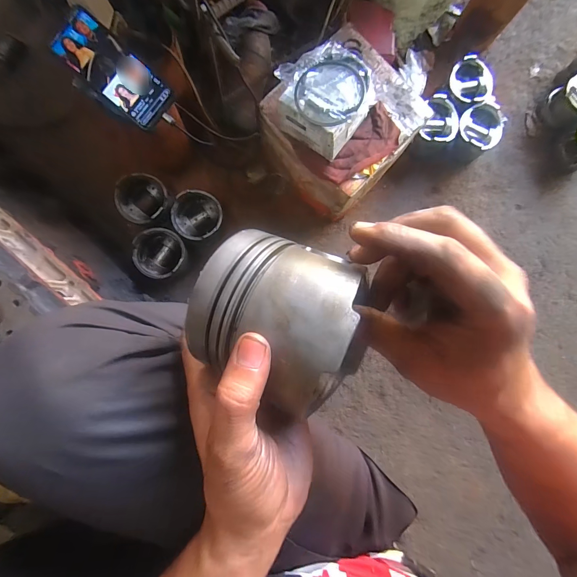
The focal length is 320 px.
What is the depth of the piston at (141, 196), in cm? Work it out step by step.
Edge pixels: (113, 197), (168, 197)
True size parallel to the image plane ~ 10.5 cm
Size in pixels = 168 - 113 = 55 px
Depth = focal length * true size / size in pixels = 320 * 10.5 / 55 = 61.1 cm
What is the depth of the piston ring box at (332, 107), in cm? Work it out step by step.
Edge pixels: (354, 55), (298, 141)
True size parallel to the image plane ~ 15.3 cm
Size in pixels = sqrt((354 - 298)**2 + (141 - 55)**2) = 103 px
Depth = focal length * true size / size in pixels = 320 * 15.3 / 103 = 47.5 cm
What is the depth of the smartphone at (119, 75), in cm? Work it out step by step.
Edge pixels: (60, 29), (159, 119)
True size parallel to the image plane ~ 19.3 cm
Size in pixels = sqrt((159 - 60)**2 + (119 - 29)**2) = 134 px
Depth = focal length * true size / size in pixels = 320 * 19.3 / 134 = 46.1 cm
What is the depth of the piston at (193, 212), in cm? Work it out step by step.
Edge pixels: (170, 215), (222, 215)
True size parallel to the image plane ~ 10.5 cm
Size in pixels = 222 - 170 = 52 px
Depth = focal length * true size / size in pixels = 320 * 10.5 / 52 = 64.6 cm
